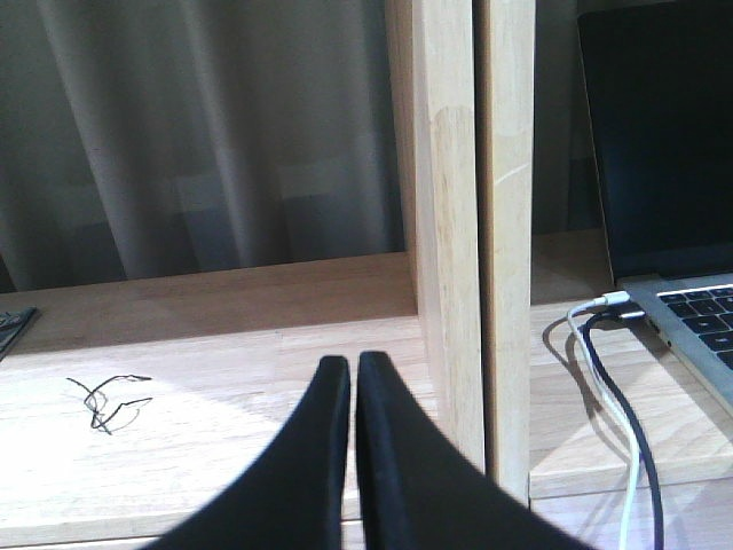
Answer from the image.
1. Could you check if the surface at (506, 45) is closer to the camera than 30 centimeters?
Yes
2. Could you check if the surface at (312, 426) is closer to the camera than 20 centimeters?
Yes
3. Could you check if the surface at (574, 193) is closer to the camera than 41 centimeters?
No
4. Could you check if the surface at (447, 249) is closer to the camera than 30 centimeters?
Yes
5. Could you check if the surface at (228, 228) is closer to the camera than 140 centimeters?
Yes
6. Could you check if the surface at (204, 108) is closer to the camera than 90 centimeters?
Yes
